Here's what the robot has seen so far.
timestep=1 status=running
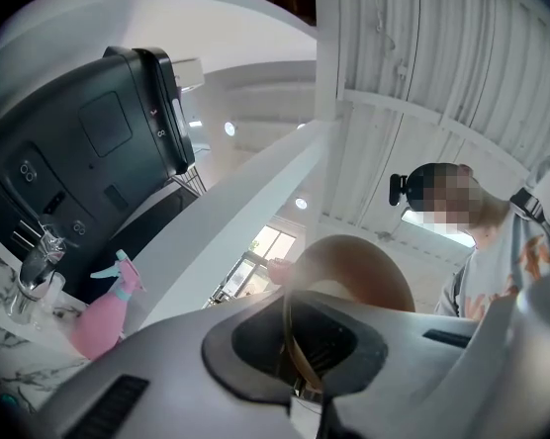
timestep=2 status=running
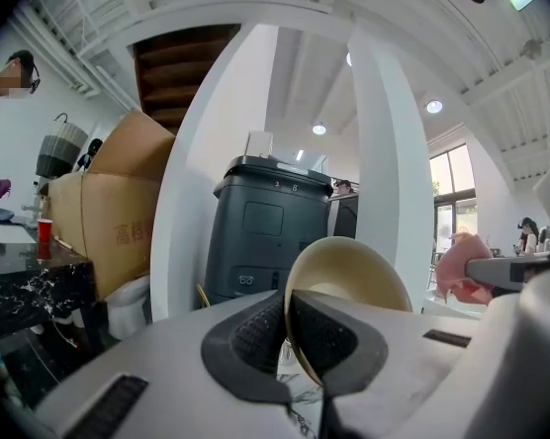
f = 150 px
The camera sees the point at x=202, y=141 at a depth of 0.6 metres.
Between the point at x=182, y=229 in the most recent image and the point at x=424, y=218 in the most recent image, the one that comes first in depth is the point at x=424, y=218 in the most recent image.
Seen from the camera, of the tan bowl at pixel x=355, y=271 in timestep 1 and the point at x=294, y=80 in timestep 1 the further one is the point at x=294, y=80 in timestep 1.
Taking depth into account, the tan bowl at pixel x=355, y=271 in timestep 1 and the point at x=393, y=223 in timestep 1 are 2.5 metres apart.
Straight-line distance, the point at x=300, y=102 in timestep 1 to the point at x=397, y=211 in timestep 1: 2.8 metres.
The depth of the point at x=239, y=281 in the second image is 0.6 metres.
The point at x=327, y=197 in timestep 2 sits 0.7 metres from the camera.
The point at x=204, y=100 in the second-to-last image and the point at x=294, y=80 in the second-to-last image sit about 3.1 metres from each other.
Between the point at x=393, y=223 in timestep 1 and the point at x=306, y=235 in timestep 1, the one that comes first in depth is the point at x=393, y=223 in timestep 1.
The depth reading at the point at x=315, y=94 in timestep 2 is 3.2 metres.
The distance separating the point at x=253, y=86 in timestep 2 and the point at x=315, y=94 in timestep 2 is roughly 3.0 metres.
